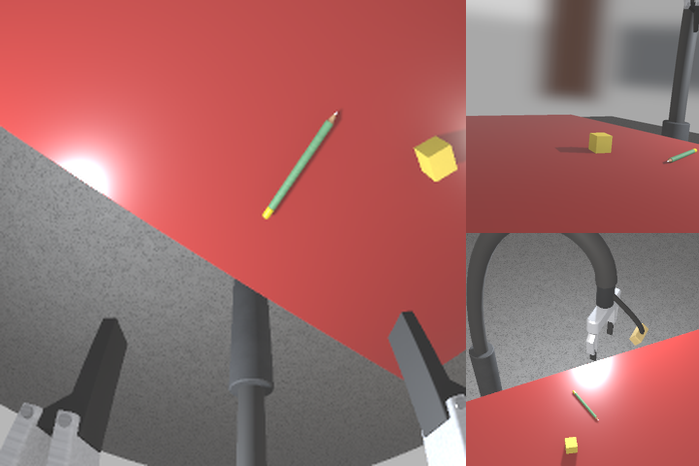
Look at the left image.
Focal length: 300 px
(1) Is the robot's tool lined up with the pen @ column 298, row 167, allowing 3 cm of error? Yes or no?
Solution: No.
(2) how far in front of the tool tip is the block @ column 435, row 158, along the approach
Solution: ~7.6 in.
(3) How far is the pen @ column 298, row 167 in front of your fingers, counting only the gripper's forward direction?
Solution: ~8.8 in.
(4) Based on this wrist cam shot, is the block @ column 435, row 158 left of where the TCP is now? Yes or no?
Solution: No.
